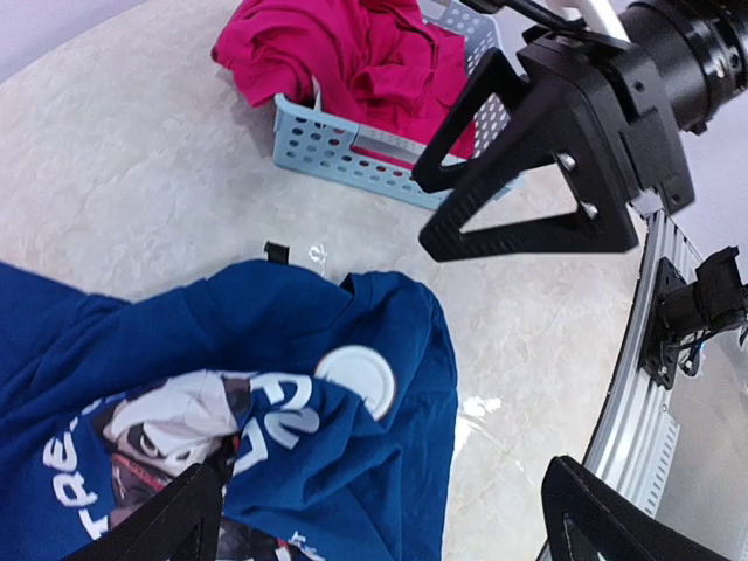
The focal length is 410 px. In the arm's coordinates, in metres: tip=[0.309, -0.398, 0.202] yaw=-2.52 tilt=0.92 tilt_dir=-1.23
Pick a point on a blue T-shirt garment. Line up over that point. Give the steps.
Blue T-shirt garment: pixel (138, 361)
Spot straight below the gripper: (307, 470)
Gap right in the picture ≈ -0.098 m
Gap up in the picture ≈ 0.053 m
Picture right, in the arm's axes = (cos(yaw), sin(yaw)) = (cos(-2.52), sin(-2.52)) = (-0.813, -0.582)
Picture up, in the arm's axes = (-sin(yaw), cos(yaw)) = (0.582, -0.813)
Move = gap right · picture right + gap up · picture up = -0.098 · (-0.813, -0.582) + 0.053 · (0.582, -0.813) = (0.111, 0.014) m
Goal = tip + move = (0.309, -0.398) + (0.111, 0.014) = (0.420, -0.384) m
Distance to move = √(0.111² + 0.014²) = 0.112 m
Lined up before the move (within 0.02 m)? 0.112 ≥ 0.02, so no
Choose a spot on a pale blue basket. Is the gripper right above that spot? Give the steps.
Pale blue basket: pixel (316, 140)
Spot straight below the gripper: (307, 470)
Gap right in the picture ≈ -0.001 m
Gap up in the picture ≈ 0.231 m
Picture right, in the arm's axes = (cos(yaw), sin(yaw)) = (cos(-2.52), sin(-2.52)) = (-0.813, -0.582)
Picture up, in the arm's axes = (-sin(yaw), cos(yaw)) = (0.582, -0.813)
Move = gap right · picture right + gap up · picture up = -0.001 · (-0.813, -0.582) + 0.231 · (0.582, -0.813) = (0.135, -0.187) m
Goal = tip + move = (0.309, -0.398) + (0.135, -0.187) = (0.444, -0.585) m
Distance to move = √(0.135² + (-0.187)²) = 0.231 m
Lined up (within 0.02 m)? 0.231 ≥ 0.02, so no
